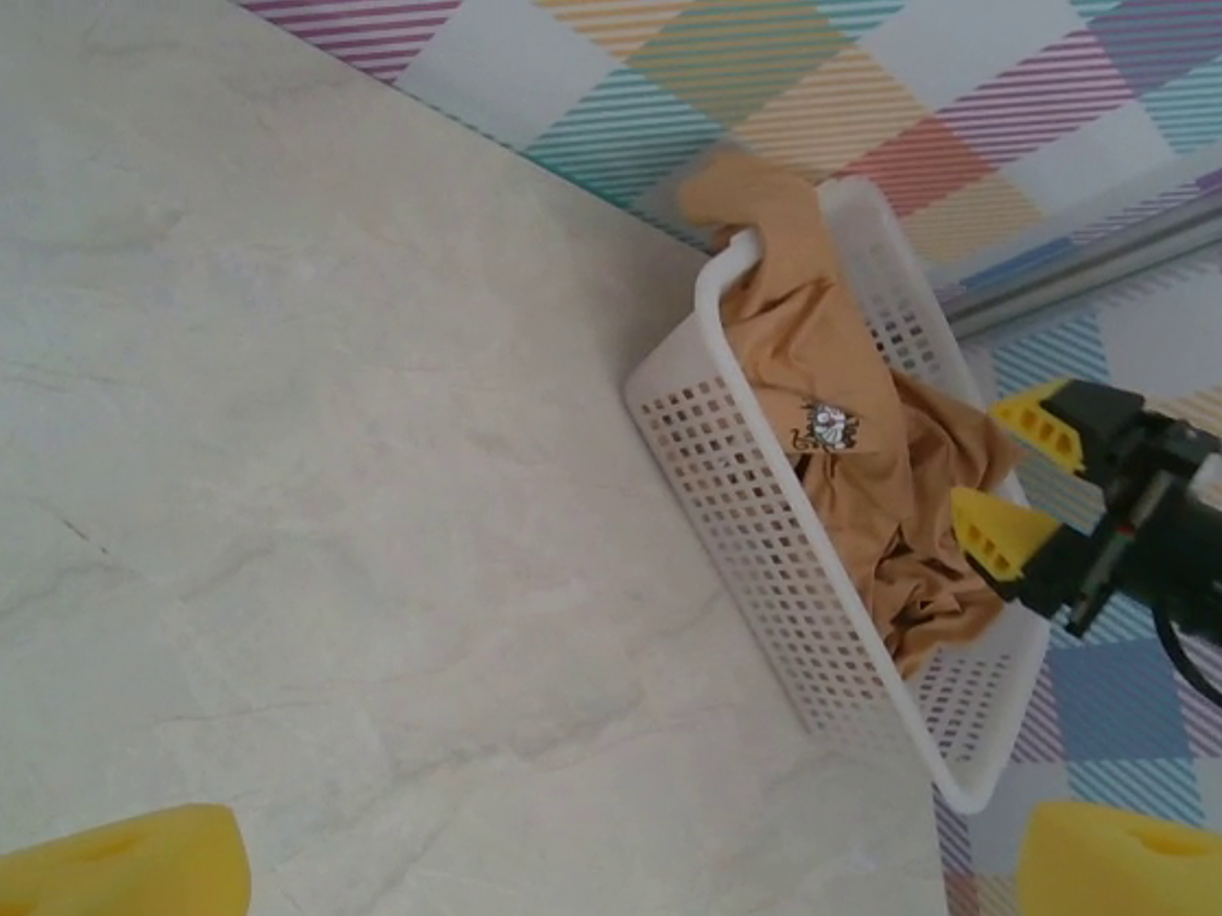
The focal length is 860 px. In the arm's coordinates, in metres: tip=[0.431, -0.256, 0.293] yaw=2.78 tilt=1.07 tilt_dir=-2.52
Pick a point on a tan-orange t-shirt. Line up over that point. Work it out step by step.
Tan-orange t-shirt: at (855, 436)
Spot straight below the gripper: (28, 852)
Error right in the image ≈ 0.330 m
Error up in the image ≈ 0.218 m
Image right, in the arm's axes = (cos(yaw), sin(yaw)) = (cos(2.78), sin(2.78)) = (-0.935, 0.354)
Image up, in the arm's axes = (-sin(yaw), cos(yaw)) = (-0.354, -0.935)
Move = error right × image right + error up × image up = 0.330 × (-0.935, 0.354) + 0.218 × (-0.354, -0.935) = (-0.386, -0.087) m
New position = tip + move = (0.431, -0.256) + (-0.386, -0.087) = (0.045, -0.343) m
Length of the move = √((-0.386)² + (-0.087)²) = 0.396 m
Lined up to begin with (within 0.02 m)? 0.396 ≥ 0.02, so no
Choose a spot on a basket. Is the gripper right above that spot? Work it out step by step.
Basket: at (801, 600)
Spot straight below the gripper: (28, 852)
Error right in the image ≈ 0.327 m
Error up in the image ≈ 0.130 m
Image right, in the arm's axes = (cos(yaw), sin(yaw)) = (cos(2.78), sin(2.78)) = (-0.935, 0.354)
Image up, in the arm's axes = (-sin(yaw), cos(yaw)) = (-0.354, -0.935)
Move = error right × image right + error up × image up = 0.327 × (-0.935, 0.354) + 0.130 × (-0.354, -0.935) = (-0.352, -0.006) m
New position = tip + move = (0.431, -0.256) + (-0.352, -0.006) = (0.079, -0.262) m
Length of the move = √((-0.352)² + (-0.006)²) = 0.352 m
Lined up (within 0.02 m)? 0.352 ≥ 0.02, so no
